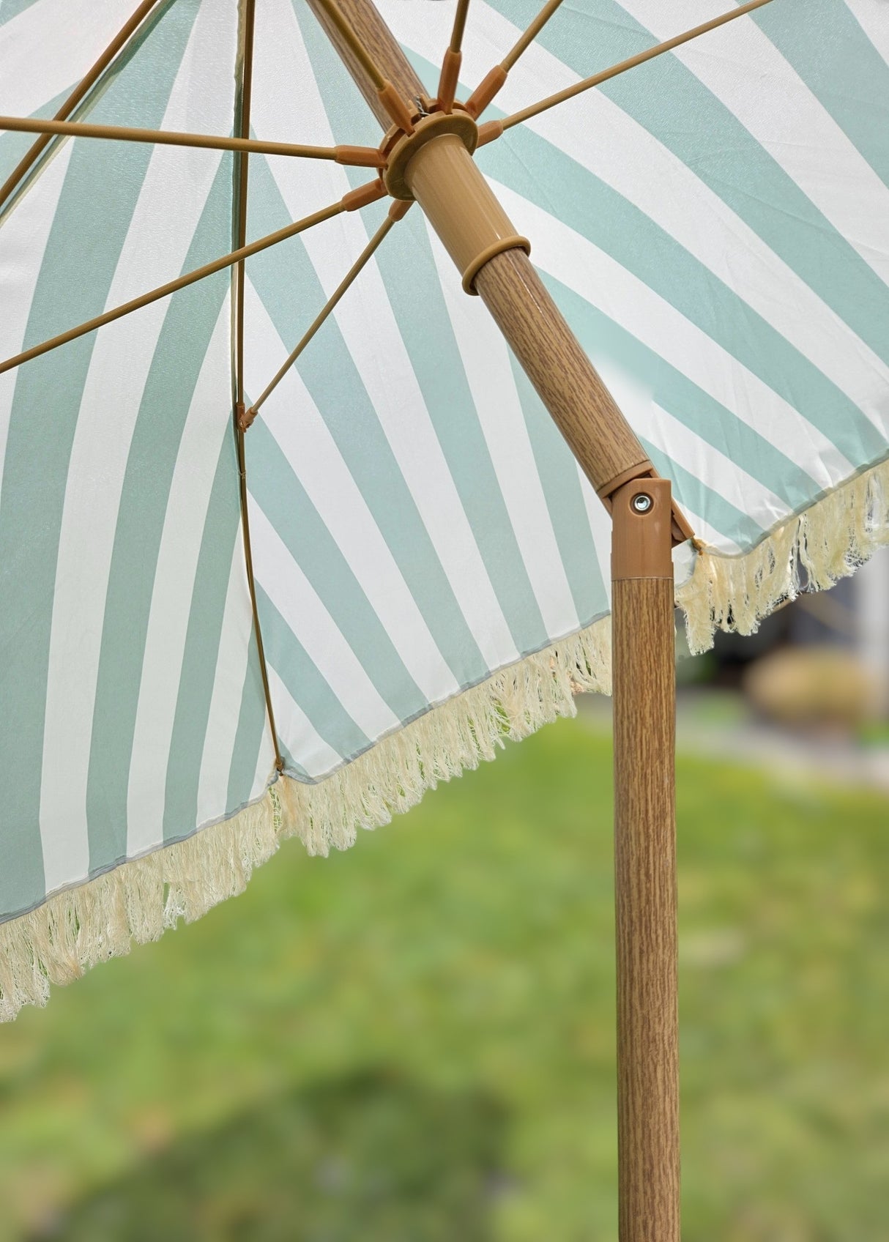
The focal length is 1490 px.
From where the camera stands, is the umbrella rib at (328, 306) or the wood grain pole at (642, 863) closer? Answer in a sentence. The wood grain pole is in front.
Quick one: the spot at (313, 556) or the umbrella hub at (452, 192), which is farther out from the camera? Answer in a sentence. My answer is the spot at (313, 556).
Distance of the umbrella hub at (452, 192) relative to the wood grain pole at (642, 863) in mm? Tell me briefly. Looks like 359 millimetres.
